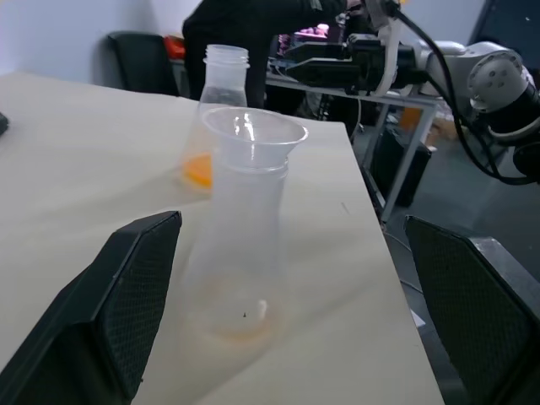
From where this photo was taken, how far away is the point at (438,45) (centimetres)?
32
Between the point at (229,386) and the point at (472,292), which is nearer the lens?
point at (472,292)
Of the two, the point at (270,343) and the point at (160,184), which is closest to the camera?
point at (270,343)
